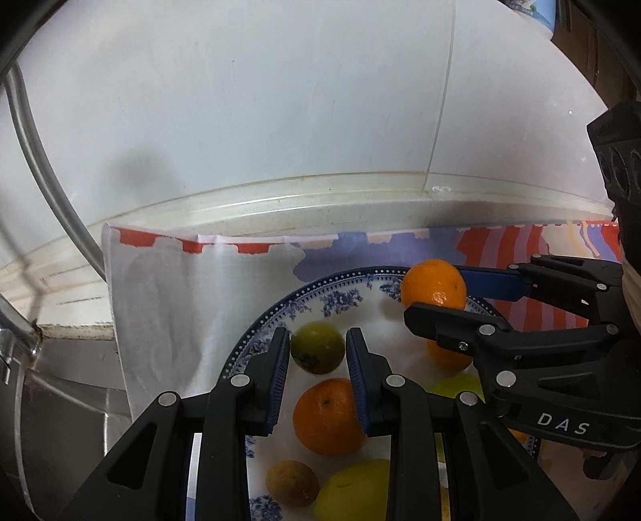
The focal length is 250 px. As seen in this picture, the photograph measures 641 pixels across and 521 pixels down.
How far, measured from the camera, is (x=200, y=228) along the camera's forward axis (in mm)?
178

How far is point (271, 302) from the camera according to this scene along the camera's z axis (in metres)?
0.168

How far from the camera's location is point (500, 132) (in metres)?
0.154

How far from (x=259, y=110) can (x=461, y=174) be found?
18.5 cm

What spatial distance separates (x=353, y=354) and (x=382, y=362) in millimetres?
13

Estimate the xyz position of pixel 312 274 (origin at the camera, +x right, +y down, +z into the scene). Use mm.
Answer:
(-4, 2, 185)

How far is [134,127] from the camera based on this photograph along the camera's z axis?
0.113m

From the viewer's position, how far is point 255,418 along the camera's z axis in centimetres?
6.3

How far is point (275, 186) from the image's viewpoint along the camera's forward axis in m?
0.180

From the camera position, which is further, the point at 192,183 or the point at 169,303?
the point at 192,183

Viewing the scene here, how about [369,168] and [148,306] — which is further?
[369,168]

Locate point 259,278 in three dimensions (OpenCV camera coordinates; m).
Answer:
(-0.043, 0.004, 0.176)

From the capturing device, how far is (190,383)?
12.8 cm

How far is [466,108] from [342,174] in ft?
0.404

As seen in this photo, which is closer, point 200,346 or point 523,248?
point 200,346

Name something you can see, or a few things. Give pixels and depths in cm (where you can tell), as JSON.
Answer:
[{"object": "small green fruit", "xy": [317, 347], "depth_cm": 10.8}, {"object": "small brown fruit", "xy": [293, 483], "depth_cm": 8.4}, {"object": "blue-and-white plate", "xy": [321, 287], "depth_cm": 17.2}, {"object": "yellow-green fruit", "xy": [355, 491]}, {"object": "steel sink", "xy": [60, 405]}]

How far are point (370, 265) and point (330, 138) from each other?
10.1cm

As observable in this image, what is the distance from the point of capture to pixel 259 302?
16.7cm
